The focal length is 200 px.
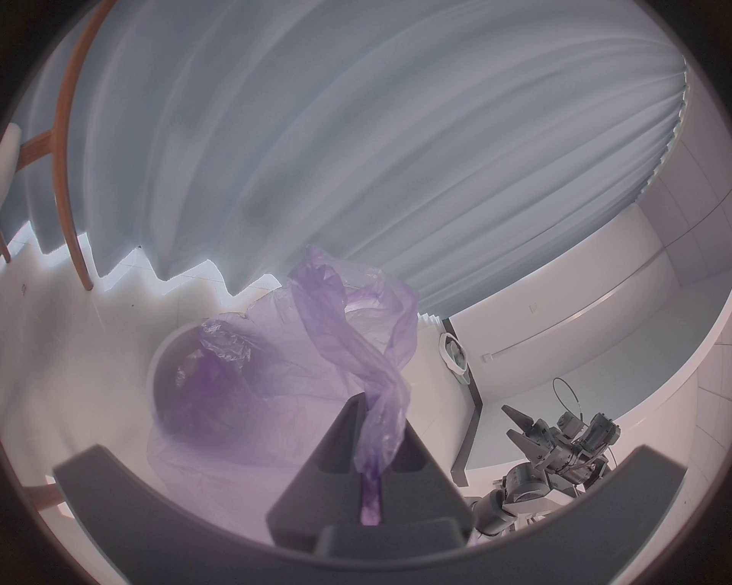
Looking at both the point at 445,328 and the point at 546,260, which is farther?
the point at 445,328

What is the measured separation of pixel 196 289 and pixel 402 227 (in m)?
0.664

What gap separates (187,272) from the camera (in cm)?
45.8

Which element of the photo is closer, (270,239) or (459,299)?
(270,239)

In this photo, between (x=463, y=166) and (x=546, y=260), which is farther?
(x=546, y=260)

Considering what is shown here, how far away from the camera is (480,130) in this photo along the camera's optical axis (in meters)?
0.327

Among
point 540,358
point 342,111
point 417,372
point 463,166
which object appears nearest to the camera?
point 342,111

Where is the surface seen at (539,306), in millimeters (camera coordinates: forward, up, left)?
(1579, -131, -1734)

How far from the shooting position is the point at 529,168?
416 millimetres

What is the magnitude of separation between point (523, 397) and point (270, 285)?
2298 millimetres

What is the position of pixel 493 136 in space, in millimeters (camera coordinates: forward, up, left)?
(328, 359, -293)

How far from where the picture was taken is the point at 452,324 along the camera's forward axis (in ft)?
6.801

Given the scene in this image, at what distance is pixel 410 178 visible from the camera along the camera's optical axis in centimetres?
43.6

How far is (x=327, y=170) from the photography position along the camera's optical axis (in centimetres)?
31.4

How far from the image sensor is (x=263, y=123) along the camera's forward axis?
254 millimetres

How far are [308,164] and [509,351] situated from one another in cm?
228.5

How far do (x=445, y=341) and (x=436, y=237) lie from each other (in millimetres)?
1474

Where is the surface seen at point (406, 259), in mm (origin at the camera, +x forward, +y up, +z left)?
(694, 120, -144)

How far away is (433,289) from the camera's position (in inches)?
45.98

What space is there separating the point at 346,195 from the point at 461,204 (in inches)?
13.54

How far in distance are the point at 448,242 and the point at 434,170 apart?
0.355 meters

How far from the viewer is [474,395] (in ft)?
6.080

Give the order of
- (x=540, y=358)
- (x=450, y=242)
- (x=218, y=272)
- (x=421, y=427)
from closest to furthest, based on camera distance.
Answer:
(x=218, y=272), (x=450, y=242), (x=421, y=427), (x=540, y=358)
